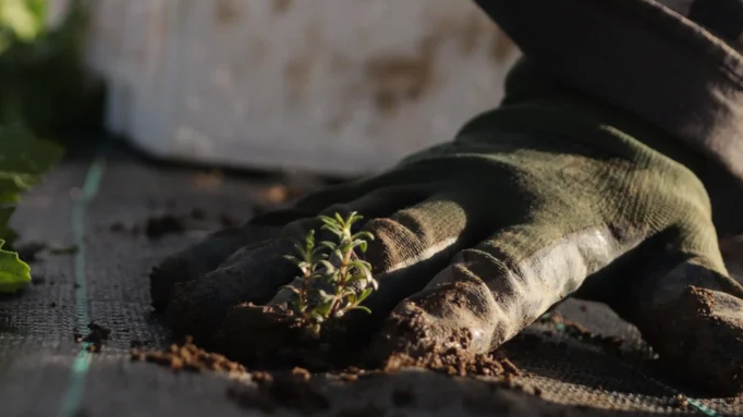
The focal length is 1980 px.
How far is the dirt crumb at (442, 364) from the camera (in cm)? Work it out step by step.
Edge pixels: (383, 362), (519, 372)
Actual size ≈ 3.7 cm
Size in the image = sqrt((519 - 383)^2 + (372 - 362)^2) = 136 px
Depth = focal length * actual size / size in the image = 1980 * 3.7 / 136 = 53.9 cm
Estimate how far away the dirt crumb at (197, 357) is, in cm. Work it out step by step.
Edge pixels: (131, 357), (245, 367)
Actual size ≈ 3.0 cm
Size in the image = sqrt((245 - 131)^2 + (367 - 357)^2) = 114 px
Depth = focal length * actual size / size in the image = 1980 * 3.0 / 114 = 52.1 cm
